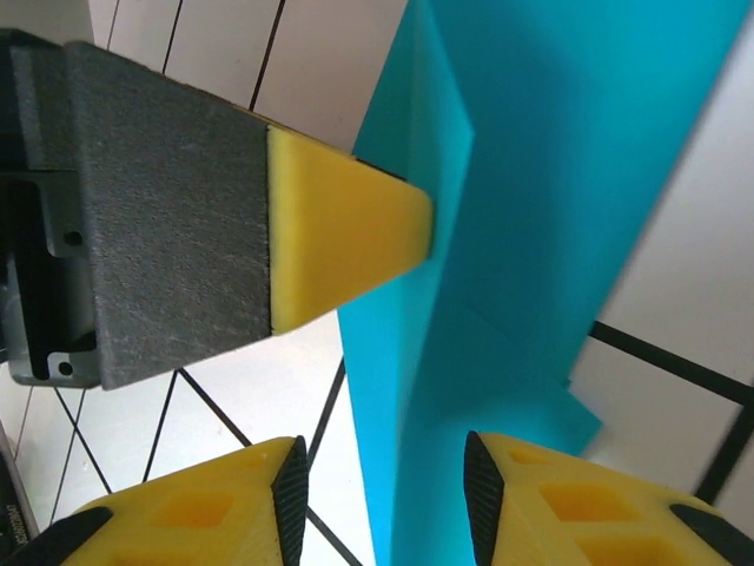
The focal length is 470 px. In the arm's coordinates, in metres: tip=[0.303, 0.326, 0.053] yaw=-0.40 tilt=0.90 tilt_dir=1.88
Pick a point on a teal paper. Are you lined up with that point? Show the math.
Teal paper: pixel (540, 117)
Where the gripper would land if lowered straight down: (482, 435)
Offset right in the image ~ 0.024 m
Offset up in the image ~ 0.080 m
Image right, in the arm's axes = (cos(yaw), sin(yaw)) = (cos(-0.40), sin(-0.40)) = (0.921, -0.389)
Image up, in the arm's axes = (-sin(yaw), cos(yaw)) = (0.389, 0.921)
Move = offset right * image right + offset up * image up = 0.024 * (0.921, -0.389) + 0.080 * (0.389, 0.921) = (0.053, 0.064) m
Goal = tip + move = (0.303, 0.326) + (0.053, 0.064) = (0.356, 0.390) m
Length of the move = sqrt(0.053**2 + 0.064**2) = 0.083 m
Lined up (within 0.02 m)? 0.083 >= 0.02, so no
